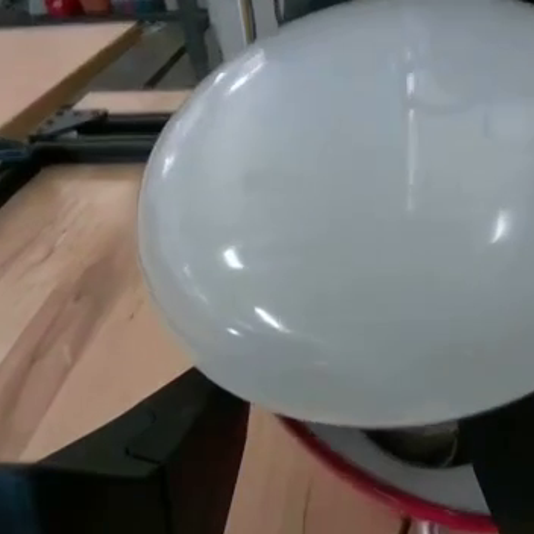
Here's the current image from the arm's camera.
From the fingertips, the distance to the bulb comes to 1.8 in.
